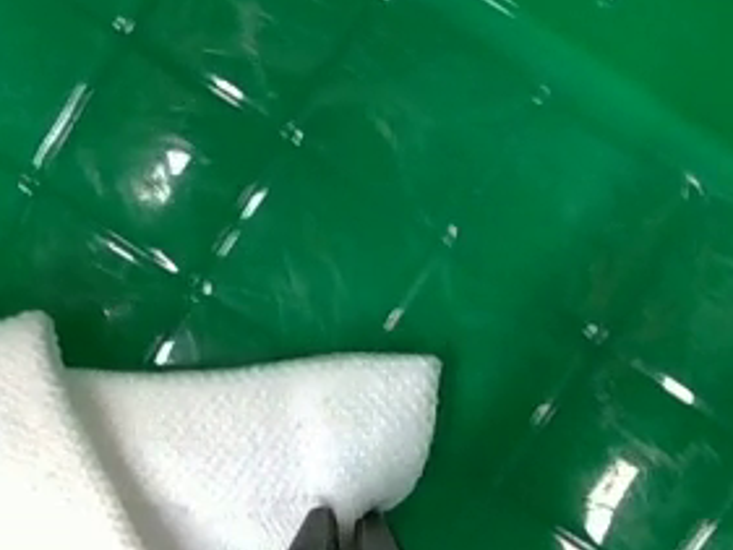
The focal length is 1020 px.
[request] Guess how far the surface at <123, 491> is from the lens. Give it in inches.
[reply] 5.7 inches.
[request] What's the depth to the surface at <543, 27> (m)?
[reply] 0.149 metres.
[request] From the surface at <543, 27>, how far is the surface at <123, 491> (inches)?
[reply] 3.5 inches.
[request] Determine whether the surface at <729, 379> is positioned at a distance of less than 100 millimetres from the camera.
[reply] No.
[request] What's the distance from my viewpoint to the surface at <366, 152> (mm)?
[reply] 152 millimetres.
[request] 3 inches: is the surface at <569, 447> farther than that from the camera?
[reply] Yes.
